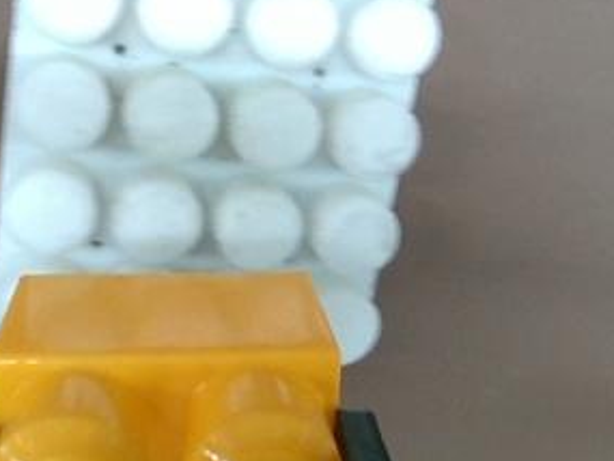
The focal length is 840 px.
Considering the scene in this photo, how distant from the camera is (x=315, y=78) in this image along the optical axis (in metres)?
0.26

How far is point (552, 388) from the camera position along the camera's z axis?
1.105 ft

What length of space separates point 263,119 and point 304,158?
0.02 m

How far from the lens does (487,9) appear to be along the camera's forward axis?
0.892 feet

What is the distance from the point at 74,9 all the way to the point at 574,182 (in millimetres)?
184

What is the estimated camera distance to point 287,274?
185mm

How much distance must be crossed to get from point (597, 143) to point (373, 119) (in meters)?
0.10

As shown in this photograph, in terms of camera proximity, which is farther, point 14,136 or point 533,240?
point 533,240

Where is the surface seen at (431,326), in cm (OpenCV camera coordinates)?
(4.4, 3.3, 31.2)

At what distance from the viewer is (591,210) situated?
12.25 inches

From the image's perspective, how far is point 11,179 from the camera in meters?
0.24

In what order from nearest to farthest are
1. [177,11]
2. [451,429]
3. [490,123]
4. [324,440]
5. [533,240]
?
1. [324,440]
2. [177,11]
3. [490,123]
4. [533,240]
5. [451,429]

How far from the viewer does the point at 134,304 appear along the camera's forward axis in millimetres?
165

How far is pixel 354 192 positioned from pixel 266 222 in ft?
0.10

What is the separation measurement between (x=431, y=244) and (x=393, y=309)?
0.03 metres

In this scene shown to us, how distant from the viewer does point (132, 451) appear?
139mm

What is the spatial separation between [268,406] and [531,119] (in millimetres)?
181

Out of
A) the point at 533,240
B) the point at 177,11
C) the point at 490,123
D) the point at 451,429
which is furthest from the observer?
the point at 451,429

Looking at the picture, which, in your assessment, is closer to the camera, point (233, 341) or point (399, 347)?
point (233, 341)

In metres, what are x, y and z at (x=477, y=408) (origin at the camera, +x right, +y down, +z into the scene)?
(0.063, 0.065, 0.331)

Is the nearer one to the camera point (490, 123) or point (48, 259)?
point (48, 259)

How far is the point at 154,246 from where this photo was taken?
0.806ft

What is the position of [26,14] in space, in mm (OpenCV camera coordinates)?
(-79, -61, 224)
